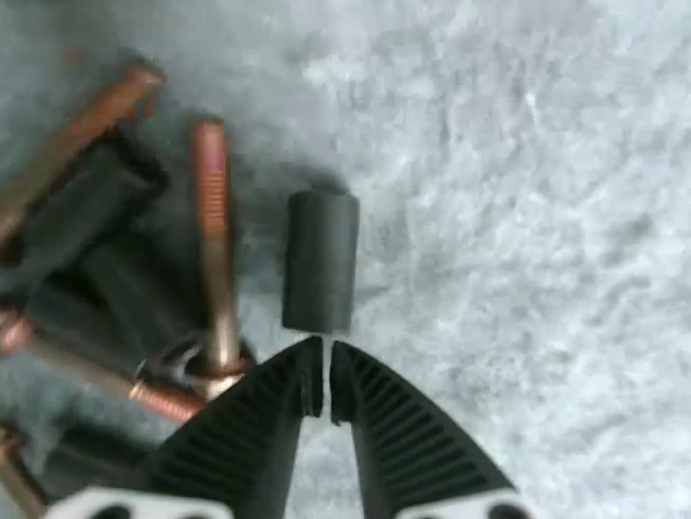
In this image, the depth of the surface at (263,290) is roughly 5.6 in.
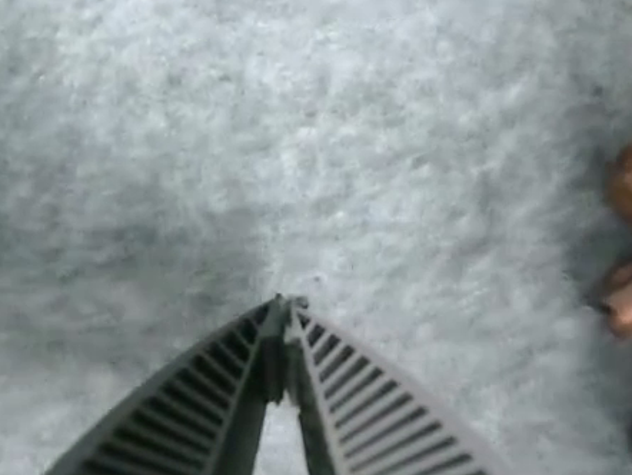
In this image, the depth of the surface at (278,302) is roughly 5.1 in.
